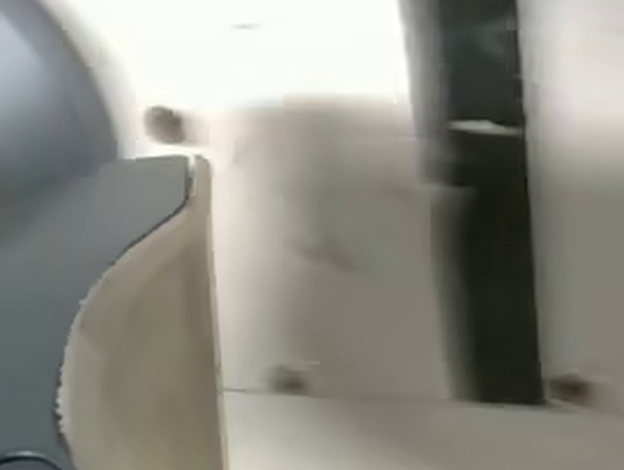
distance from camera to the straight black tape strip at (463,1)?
6.4 inches or so.

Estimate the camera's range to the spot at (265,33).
Around 6.8 inches.

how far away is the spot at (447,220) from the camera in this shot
Approximately 7.3 inches.

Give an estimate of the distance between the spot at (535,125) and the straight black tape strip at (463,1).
Roughly 1.1 inches.

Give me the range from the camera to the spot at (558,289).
7.4 inches, roughly.

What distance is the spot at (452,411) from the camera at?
Estimated at 8.4 inches.

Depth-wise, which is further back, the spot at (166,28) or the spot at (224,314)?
The spot at (224,314) is more distant.

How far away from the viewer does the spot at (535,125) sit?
It's roughly 6.7 inches from the lens.

